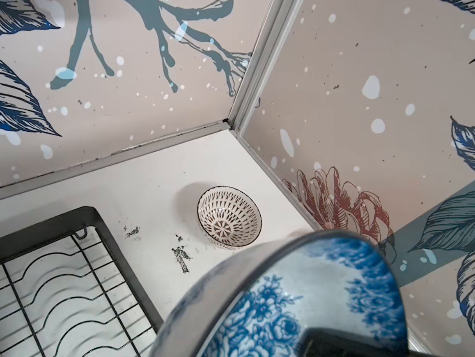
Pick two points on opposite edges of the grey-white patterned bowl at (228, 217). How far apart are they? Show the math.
True size ≈ 10.7 cm
Edge pixels: (200, 225), (258, 208)
Size in pixels = √((258 - 200)² + (225 - 208)²) = 60 px
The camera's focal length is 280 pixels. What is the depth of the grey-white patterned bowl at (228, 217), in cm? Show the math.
Distance from the camera = focal length · true size / size in pixels = 280 · 10.7 / 60 = 49.9 cm
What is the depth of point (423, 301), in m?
0.530
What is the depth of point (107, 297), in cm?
38.0
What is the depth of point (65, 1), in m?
0.352
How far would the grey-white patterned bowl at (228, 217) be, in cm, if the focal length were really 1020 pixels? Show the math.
Distance from the camera = focal length · true size / size in pixels = 1020 · 10.7 / 60 = 181.9 cm
